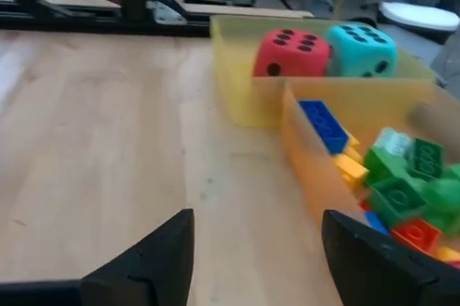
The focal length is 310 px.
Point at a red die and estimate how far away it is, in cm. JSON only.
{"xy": [292, 52], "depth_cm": 33.0}
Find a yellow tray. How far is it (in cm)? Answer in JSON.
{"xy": [236, 76], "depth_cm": 32.0}
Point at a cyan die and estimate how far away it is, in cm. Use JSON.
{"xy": [361, 49], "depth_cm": 36.2}
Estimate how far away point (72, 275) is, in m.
0.21
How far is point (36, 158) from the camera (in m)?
0.29
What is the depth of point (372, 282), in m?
0.08
